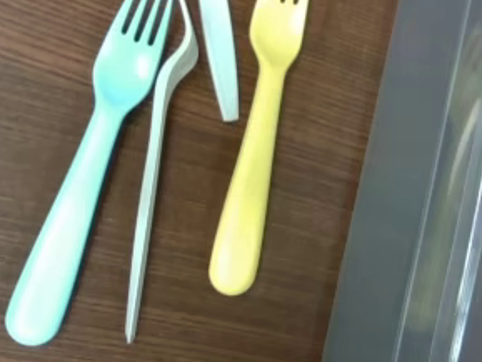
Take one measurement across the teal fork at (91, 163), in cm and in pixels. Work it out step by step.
Actual size ≈ 15.4 cm
Endpoints: (28, 344), (148, 5)
Size in the image = sqrt((148 - 28)^2 + (344 - 5)^2) = 360 px
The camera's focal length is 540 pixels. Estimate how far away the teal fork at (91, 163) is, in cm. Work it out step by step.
Depth = focal length * actual size / size in the image = 540 * 15.4 / 360 = 23.1 cm
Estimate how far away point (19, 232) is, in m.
0.225
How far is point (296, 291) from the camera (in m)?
0.258
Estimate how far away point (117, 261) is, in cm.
23.6
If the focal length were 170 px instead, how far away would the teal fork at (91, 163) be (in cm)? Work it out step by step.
Depth = focal length * actual size / size in the image = 170 * 15.4 / 360 = 7.3 cm
